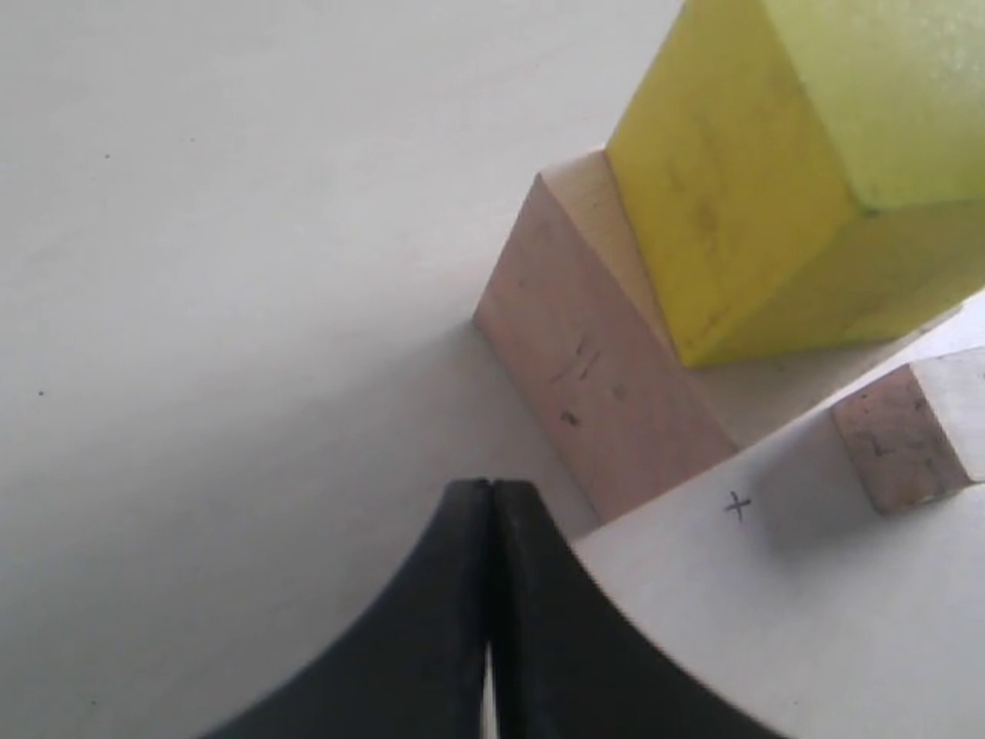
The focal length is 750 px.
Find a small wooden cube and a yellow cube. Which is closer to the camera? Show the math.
Small wooden cube: pixel (911, 427), depth ≈ 23.4 cm
Yellow cube: pixel (794, 150), depth ≈ 12.8 cm
Comparison: 12.8 < 23.4
Closer to the camera: yellow cube
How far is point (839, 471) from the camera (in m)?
0.26
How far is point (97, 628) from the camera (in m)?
0.19
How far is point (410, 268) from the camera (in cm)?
25.1
